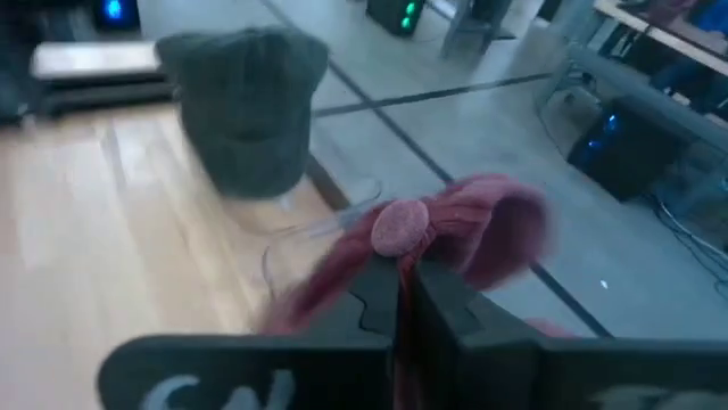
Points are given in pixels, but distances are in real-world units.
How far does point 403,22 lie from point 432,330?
144.46 inches

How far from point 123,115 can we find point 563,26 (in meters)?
5.291

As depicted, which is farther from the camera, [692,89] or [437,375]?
[692,89]

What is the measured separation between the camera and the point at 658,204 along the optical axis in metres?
2.557

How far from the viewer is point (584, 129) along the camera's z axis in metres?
3.051

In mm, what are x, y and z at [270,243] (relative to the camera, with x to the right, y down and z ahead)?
(-114, 46, 459)

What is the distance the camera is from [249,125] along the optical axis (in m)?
0.428

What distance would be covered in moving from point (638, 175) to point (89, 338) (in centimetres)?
289.4

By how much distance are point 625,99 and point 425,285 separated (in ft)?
9.495

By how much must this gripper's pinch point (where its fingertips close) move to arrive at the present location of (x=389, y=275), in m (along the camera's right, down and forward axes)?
(-0.004, -0.003, -0.026)

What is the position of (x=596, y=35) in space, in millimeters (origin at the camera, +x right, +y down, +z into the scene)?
(1659, -1203, 2583)

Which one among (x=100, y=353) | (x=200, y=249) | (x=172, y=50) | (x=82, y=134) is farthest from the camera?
(x=82, y=134)

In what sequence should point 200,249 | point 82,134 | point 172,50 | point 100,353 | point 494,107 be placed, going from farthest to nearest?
point 494,107 → point 82,134 → point 200,249 → point 172,50 → point 100,353

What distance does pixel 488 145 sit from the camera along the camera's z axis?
8.218ft

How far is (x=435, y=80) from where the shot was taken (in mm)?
2952

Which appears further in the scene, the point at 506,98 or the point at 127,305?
the point at 506,98

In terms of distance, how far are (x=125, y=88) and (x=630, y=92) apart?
2860 millimetres

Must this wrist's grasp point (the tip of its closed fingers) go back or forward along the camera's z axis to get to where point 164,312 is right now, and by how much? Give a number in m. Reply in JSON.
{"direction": "forward", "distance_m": 0.262}

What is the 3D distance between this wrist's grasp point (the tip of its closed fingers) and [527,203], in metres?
0.047

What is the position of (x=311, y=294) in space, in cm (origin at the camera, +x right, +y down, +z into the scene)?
(-1.5, 2.6, 10.8)

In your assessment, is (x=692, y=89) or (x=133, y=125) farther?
(x=692, y=89)

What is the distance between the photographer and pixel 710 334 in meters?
1.868

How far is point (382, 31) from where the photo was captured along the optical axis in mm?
3385

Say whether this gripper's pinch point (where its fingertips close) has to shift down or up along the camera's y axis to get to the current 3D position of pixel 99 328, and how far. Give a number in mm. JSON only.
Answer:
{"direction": "down", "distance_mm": 97}

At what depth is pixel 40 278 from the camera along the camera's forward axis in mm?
359

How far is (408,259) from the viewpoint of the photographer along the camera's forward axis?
0.093 metres

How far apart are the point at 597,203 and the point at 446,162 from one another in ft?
3.493
